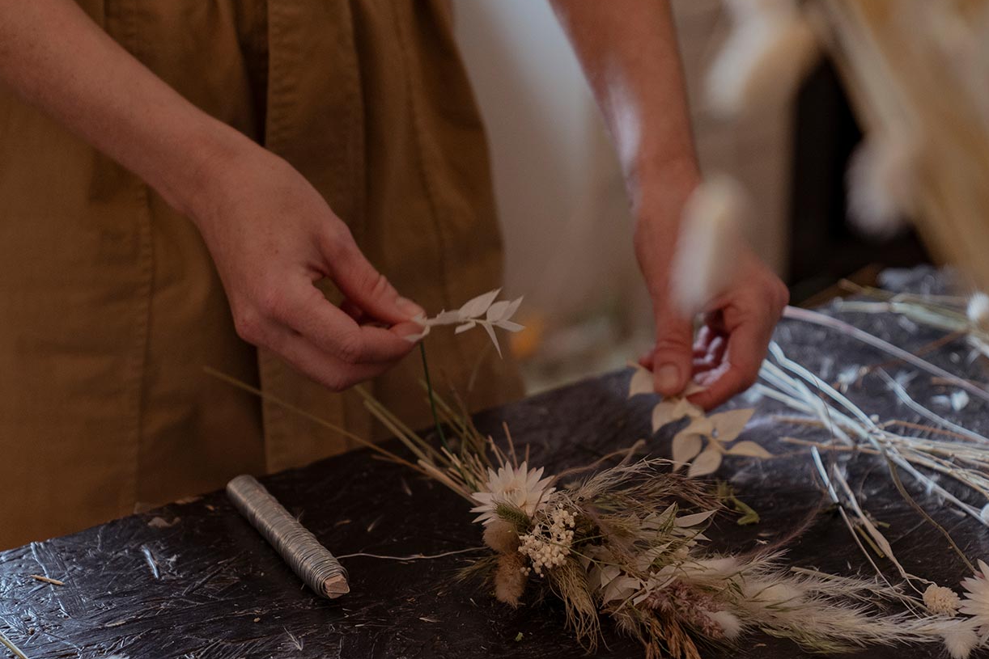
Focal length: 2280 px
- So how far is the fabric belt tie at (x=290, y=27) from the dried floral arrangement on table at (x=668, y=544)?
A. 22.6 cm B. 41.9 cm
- B
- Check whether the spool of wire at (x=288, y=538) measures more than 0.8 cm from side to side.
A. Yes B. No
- A
